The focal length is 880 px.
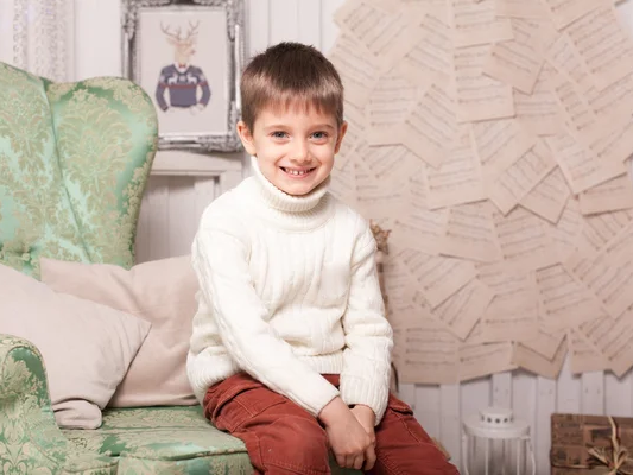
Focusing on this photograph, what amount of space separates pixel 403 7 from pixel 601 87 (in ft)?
2.10

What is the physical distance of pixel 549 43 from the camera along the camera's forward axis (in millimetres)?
2640

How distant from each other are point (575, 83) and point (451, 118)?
1.27ft

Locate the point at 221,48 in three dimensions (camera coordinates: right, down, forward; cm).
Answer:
(-28, -55, 257)

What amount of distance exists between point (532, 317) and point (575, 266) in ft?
0.66

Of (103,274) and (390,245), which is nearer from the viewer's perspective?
(103,274)

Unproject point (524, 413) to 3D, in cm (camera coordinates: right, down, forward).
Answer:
(65, 55, 274)

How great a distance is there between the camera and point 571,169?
267 cm

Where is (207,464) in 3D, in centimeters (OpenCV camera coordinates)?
(-18, 37, 143)

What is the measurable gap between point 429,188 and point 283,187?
106 centimetres

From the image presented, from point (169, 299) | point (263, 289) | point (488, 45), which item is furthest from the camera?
point (488, 45)

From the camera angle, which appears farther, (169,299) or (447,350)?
(447,350)

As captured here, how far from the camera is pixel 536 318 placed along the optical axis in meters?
2.69

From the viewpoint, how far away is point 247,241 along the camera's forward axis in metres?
1.68

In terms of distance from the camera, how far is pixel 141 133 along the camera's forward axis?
7.22 ft

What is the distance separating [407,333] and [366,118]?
0.66 meters

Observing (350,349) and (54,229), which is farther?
(54,229)

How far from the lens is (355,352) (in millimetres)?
1712

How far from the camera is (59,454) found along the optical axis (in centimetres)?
145

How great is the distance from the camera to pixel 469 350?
270 cm

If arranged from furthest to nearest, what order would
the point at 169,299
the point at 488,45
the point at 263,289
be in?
the point at 488,45
the point at 169,299
the point at 263,289

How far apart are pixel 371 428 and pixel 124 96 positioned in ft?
3.65

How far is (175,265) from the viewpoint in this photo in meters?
2.05
